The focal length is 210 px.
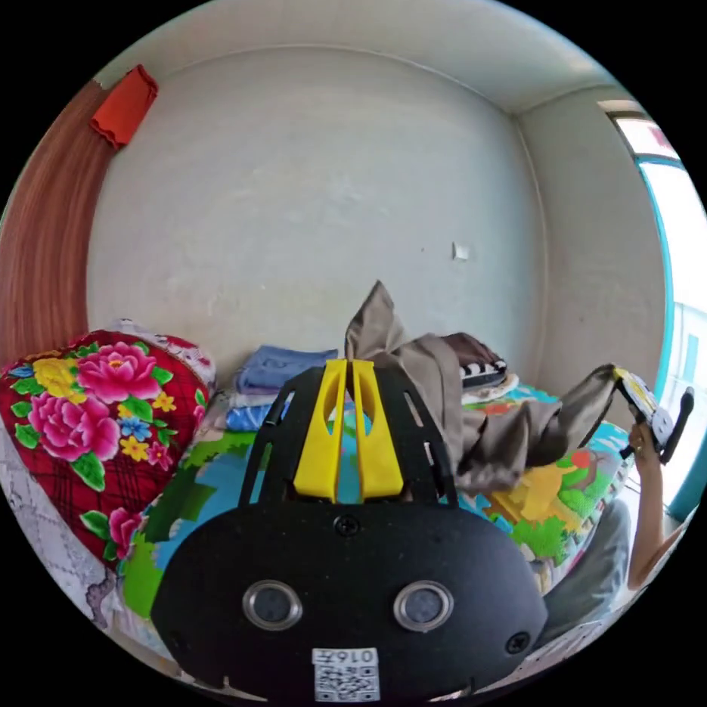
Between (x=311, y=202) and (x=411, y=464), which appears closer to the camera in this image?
(x=411, y=464)

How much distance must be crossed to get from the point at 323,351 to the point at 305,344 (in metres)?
0.108

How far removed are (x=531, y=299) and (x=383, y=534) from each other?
2.170m

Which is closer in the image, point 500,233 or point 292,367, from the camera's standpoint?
point 292,367

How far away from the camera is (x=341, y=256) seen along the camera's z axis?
1.035 metres

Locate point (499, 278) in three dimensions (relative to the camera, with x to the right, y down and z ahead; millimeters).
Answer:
(1085, -560, 1310)

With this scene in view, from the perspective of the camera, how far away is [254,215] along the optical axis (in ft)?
2.860

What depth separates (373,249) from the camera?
106.6 cm

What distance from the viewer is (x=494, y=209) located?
1.169 meters

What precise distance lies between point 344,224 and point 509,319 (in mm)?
1421

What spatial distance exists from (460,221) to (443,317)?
0.660 meters

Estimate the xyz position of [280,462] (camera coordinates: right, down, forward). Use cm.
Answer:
(-2.5, 3.8, 6.6)

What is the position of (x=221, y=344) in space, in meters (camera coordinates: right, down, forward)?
(-0.676, -0.049, 0.973)

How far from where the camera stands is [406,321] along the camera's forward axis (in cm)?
120.5

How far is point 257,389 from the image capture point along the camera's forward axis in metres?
0.756

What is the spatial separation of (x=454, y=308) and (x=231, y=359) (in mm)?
1350

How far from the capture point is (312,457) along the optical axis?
0.068 m

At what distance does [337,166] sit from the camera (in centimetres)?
90.1

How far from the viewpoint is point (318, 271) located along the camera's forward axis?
102.4 centimetres

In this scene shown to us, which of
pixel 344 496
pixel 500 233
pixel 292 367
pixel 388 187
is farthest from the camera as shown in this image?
pixel 500 233

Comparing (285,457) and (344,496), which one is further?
(344,496)

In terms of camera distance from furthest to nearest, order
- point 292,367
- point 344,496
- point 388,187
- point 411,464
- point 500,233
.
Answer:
point 500,233
point 388,187
point 292,367
point 344,496
point 411,464

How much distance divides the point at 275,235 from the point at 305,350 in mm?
609
